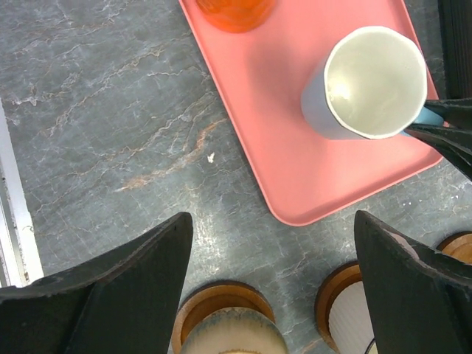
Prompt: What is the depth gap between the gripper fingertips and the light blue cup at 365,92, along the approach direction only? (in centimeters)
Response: 17.6

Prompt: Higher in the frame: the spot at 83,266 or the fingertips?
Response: The fingertips.

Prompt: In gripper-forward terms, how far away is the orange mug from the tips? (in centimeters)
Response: 21.5

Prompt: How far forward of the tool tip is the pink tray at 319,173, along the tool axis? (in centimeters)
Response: 14.3

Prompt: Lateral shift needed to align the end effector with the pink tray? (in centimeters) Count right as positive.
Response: 5.1

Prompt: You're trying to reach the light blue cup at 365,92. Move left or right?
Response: right

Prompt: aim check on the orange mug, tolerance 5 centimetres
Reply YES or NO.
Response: YES.

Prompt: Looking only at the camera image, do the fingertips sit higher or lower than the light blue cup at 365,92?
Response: Lower.

